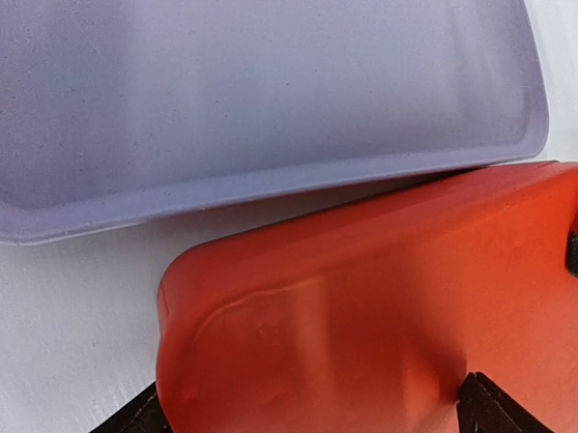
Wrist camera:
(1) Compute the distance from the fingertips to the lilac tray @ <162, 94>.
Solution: about 0.108 m
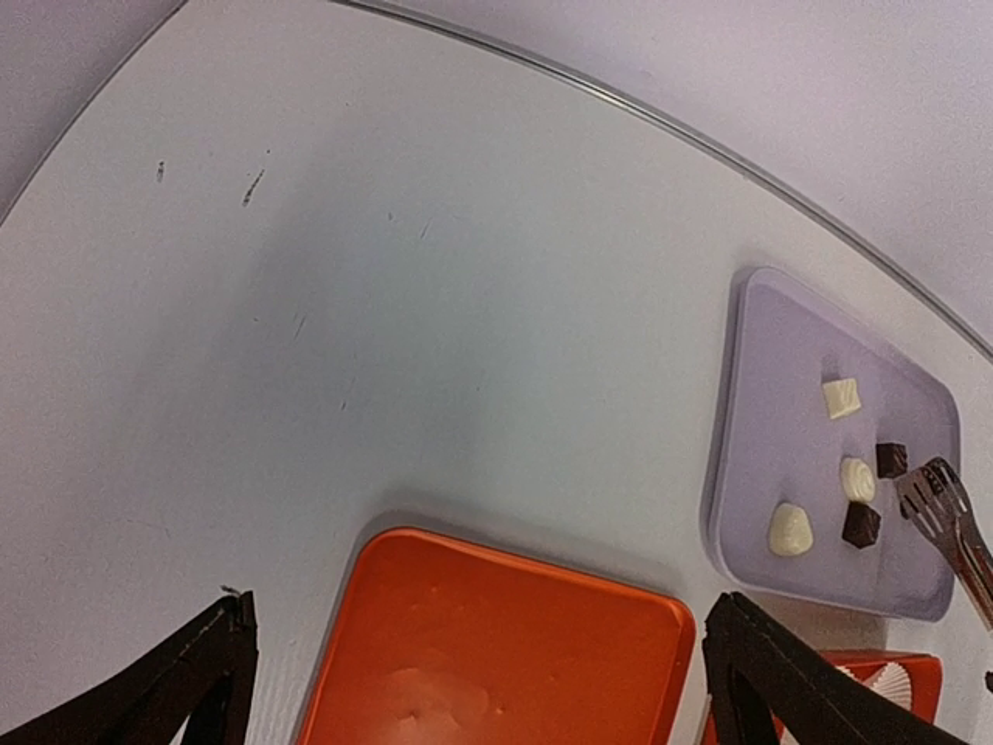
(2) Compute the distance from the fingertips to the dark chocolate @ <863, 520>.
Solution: about 0.340 m
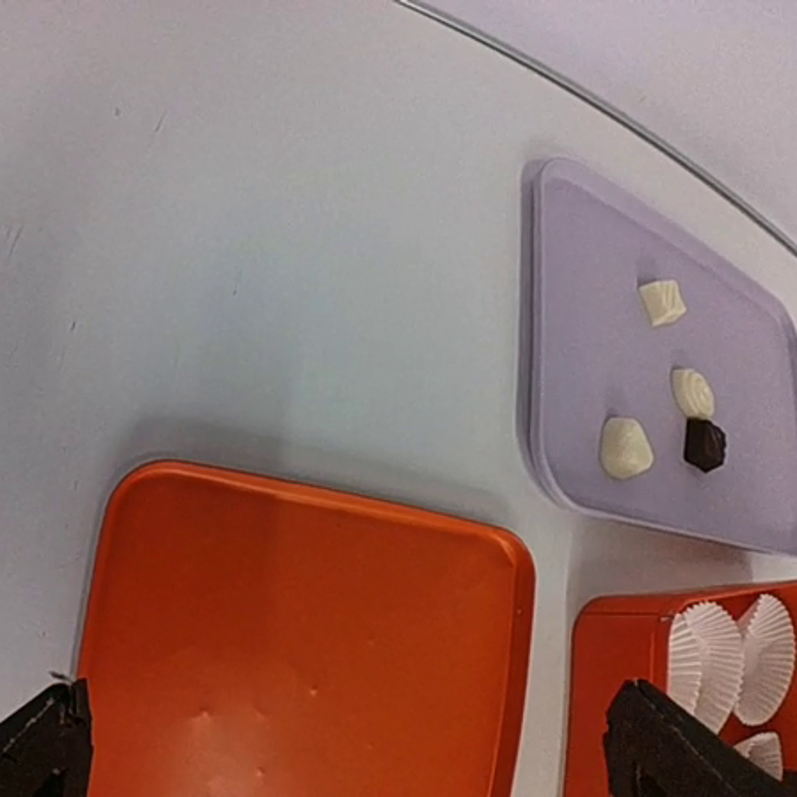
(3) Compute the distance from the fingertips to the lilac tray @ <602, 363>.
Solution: about 0.282 m
